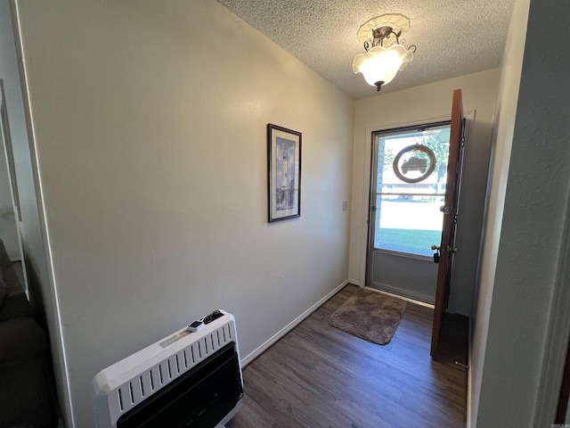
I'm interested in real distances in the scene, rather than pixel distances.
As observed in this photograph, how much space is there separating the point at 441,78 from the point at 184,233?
9.10ft

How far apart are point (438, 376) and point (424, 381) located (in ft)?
0.43

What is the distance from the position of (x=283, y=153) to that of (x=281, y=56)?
76 centimetres

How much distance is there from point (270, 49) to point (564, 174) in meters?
1.78

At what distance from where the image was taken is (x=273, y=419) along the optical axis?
1.32m

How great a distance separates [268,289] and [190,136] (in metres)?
1.28

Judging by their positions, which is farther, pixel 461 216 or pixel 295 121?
pixel 461 216

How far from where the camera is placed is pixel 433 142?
249 cm

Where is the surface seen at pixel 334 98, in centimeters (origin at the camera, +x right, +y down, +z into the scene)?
(54, -125, 245)

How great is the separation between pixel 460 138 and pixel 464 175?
0.52 m

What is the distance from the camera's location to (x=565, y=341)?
614 mm

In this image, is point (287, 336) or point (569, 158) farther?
point (287, 336)

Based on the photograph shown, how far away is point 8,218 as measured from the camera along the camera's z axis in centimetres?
208

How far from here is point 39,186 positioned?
2.75 ft

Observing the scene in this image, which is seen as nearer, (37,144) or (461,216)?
(37,144)

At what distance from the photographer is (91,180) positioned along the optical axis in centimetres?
95

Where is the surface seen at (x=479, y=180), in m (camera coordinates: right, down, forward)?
(1.91, -0.33, 2.22)

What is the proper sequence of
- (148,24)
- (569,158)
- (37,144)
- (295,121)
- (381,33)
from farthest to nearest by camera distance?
(295,121) > (381,33) > (148,24) > (37,144) > (569,158)

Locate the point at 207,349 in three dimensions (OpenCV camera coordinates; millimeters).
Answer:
(-387, 675, 1125)

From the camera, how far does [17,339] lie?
1.06 metres

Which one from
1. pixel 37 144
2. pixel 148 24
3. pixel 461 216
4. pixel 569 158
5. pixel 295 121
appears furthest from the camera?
pixel 461 216

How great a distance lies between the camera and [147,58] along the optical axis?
1083mm

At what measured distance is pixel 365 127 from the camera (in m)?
2.81
